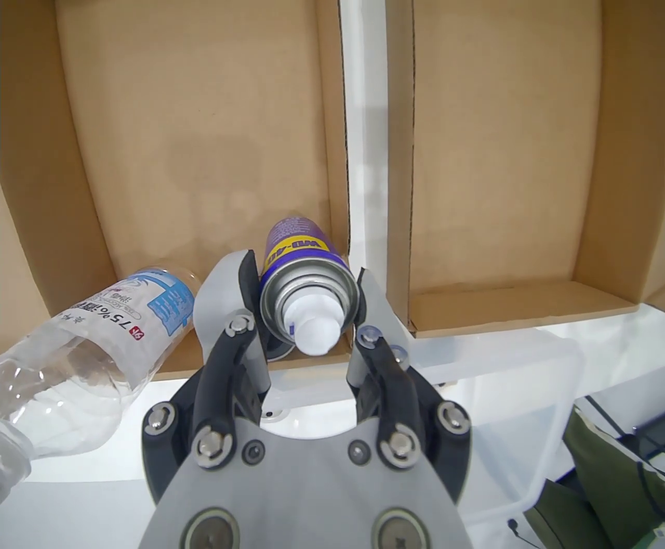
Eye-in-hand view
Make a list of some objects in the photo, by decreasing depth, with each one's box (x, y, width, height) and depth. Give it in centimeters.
- clear plastic container: [263, 329, 321, 196], 23.0 cm
- cardboard box: [0, 0, 349, 315], 19.0 cm
- clear plastic bottle: [0, 266, 200, 236], 10.0 cm

